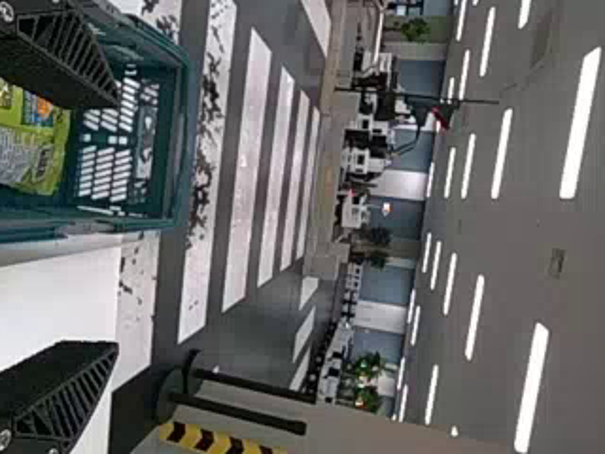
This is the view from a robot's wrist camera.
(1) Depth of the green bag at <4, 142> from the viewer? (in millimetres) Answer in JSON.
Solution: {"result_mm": 352}
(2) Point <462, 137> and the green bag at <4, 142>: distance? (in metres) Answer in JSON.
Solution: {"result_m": 9.814}
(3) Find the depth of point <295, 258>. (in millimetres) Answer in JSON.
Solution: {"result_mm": 6015}
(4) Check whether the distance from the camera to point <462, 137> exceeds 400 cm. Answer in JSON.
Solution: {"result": true}
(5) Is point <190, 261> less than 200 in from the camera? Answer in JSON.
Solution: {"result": true}
